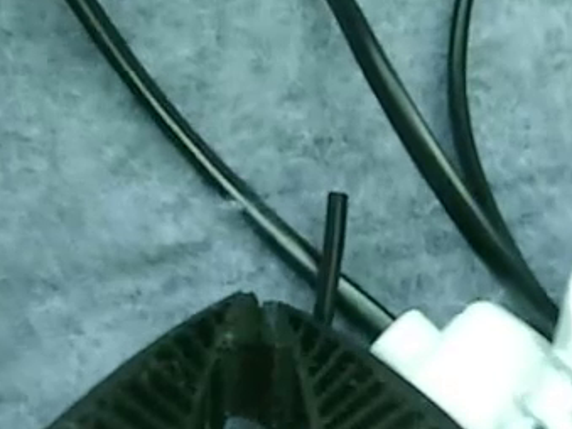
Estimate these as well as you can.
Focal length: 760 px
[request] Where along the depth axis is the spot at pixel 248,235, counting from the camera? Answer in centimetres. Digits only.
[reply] 13.5
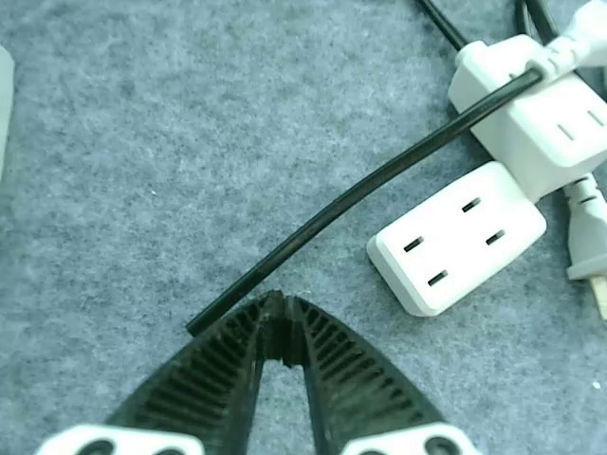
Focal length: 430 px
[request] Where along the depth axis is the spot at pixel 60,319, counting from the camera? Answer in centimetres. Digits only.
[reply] 12.8
